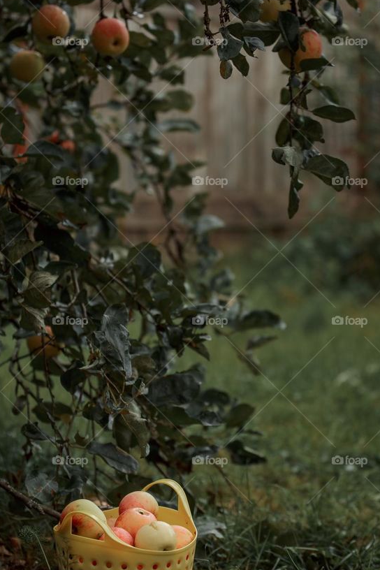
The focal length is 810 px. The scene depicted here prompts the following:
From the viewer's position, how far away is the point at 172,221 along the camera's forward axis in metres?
2.45

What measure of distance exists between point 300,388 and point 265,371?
21 cm

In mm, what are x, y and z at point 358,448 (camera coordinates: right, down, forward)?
(555, 537, 2699)

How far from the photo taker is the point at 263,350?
12.5ft

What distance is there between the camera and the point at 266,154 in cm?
568

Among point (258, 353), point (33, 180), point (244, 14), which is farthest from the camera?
point (258, 353)

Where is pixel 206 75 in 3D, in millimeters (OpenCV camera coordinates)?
(107, -1375, 5308)

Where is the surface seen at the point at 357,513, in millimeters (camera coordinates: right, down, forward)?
(438, 598, 2141)

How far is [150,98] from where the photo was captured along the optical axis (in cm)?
239

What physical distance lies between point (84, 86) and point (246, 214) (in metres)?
3.58

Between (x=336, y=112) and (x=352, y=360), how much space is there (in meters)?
2.32

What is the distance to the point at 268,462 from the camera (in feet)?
8.42

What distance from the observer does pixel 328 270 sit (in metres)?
5.06

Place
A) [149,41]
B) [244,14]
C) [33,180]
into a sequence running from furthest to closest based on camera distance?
[149,41], [33,180], [244,14]

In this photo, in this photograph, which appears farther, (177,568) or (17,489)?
(17,489)

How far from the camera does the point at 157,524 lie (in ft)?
4.54

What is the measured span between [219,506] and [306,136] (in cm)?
97

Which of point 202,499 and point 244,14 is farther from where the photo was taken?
point 202,499

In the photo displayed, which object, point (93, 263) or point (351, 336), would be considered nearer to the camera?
point (93, 263)

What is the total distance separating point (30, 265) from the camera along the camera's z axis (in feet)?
5.65

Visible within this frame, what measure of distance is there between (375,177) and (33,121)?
2.56 metres

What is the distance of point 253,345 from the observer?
227 centimetres

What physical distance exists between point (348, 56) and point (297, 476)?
399cm
